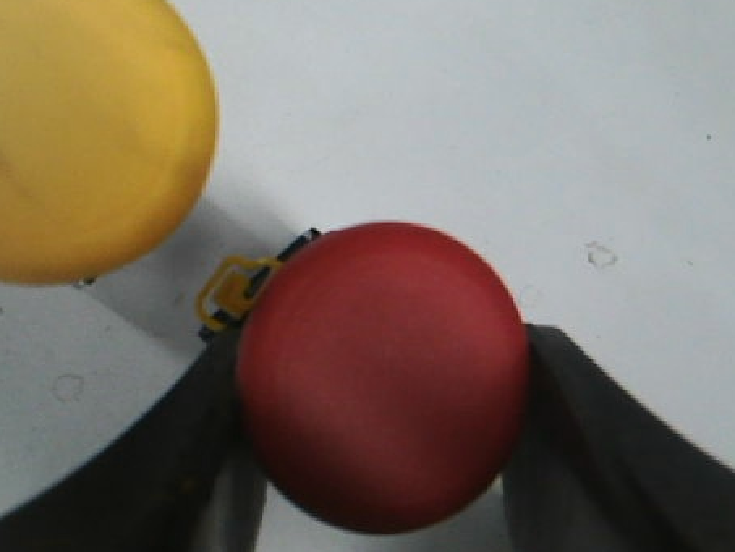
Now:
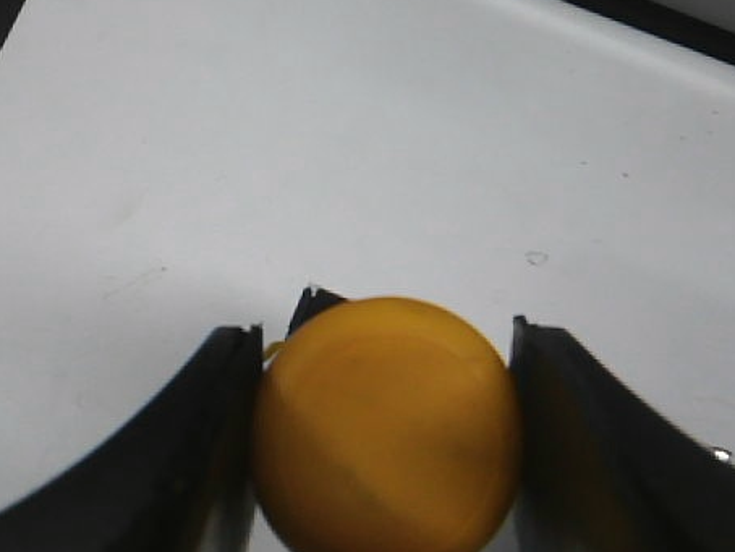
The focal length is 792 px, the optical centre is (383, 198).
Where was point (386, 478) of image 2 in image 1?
moved
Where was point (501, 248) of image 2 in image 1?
[562, 213]
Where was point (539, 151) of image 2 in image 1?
[665, 92]
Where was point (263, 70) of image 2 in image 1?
out of view
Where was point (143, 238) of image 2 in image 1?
out of view
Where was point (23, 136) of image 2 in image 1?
out of view
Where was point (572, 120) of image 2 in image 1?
[722, 67]
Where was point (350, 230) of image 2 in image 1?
[348, 87]
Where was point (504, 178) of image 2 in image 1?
[603, 110]
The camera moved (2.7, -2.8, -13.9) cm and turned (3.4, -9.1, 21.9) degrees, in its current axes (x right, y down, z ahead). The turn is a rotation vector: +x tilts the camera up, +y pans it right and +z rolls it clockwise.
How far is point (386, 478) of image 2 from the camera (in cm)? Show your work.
Same point in image 1: it moved, so can't triangulate
Estimated depth ≈ 10.2 cm
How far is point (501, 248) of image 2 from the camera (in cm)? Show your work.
Same point in image 1: (562, 213)
Lens distortion: small
Corrected for the turn = (562, 213) rotated by (-3.4, 9.1, -21.9) degrees = (699, 165)
Shift in x = 699 - 501 = 198 px
Pixels from centre = 699 - 383 = 316 px
Depth = (focal length * move right - pixels from centre * move ahead) / shift = (792 * 2.7 - 316 * (-13.9)) / 198 = (2138.4 - (-4392.4)) / 198 = 6530.8 / 198 = 33.0 cm
